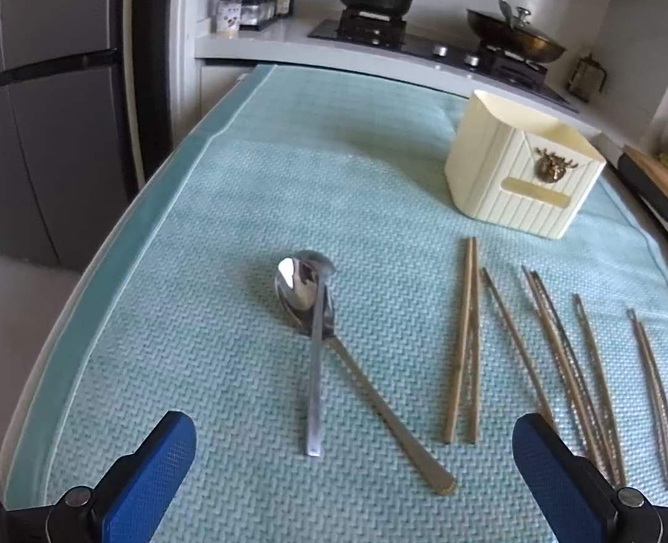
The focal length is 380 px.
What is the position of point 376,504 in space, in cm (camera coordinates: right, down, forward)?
(2.4, 13.7, 19.3)

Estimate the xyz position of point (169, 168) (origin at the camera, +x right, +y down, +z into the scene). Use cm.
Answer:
(-19.6, -12.6, 41.4)

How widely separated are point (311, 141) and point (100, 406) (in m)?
0.415

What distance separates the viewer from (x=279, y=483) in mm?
196

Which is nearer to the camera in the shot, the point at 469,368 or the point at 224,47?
the point at 469,368

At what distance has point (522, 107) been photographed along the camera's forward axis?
431 millimetres

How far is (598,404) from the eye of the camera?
0.859 ft

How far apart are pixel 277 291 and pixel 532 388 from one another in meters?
0.217

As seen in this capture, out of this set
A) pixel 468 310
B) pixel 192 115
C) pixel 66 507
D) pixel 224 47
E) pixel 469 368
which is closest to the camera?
pixel 66 507

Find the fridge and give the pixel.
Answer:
(29,85)

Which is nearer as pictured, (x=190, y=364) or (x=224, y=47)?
(x=190, y=364)

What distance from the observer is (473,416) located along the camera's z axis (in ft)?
0.788

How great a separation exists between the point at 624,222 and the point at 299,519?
2.277 ft

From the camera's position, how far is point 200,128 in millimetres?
501

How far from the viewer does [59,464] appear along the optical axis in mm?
170

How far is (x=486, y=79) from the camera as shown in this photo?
2.652 ft

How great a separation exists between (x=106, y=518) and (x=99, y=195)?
1146mm

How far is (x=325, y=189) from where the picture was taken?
1.383ft
